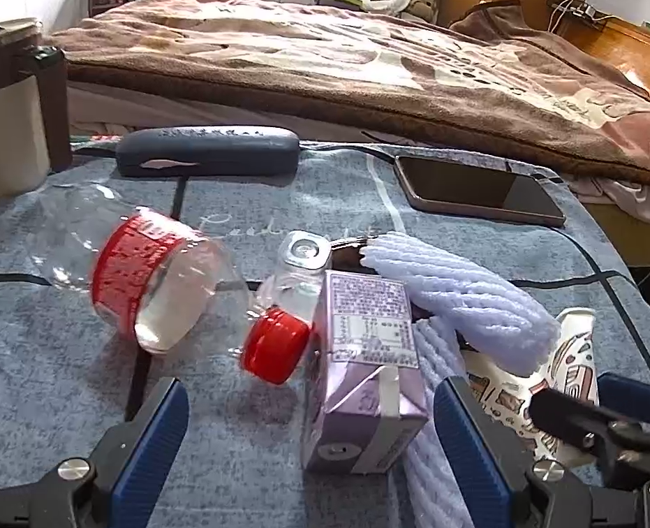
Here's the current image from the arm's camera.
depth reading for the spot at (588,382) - 15.5 cm.
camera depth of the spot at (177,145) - 30.8 cm.
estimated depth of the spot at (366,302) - 16.8 cm.
